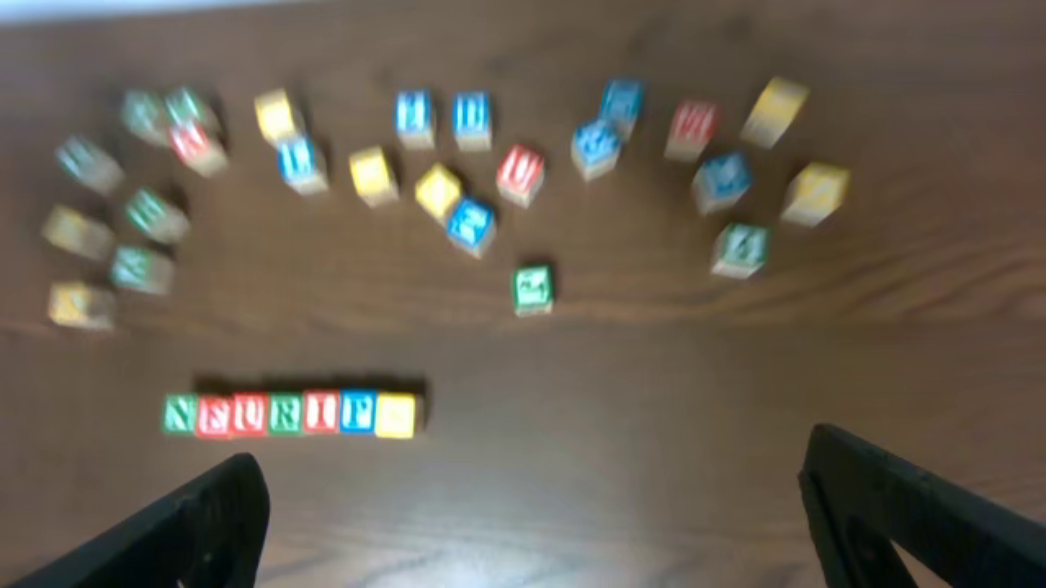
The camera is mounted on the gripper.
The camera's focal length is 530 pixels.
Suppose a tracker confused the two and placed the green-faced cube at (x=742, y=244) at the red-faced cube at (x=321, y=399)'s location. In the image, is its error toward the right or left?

left

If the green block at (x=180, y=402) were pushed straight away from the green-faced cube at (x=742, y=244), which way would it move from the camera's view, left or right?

left

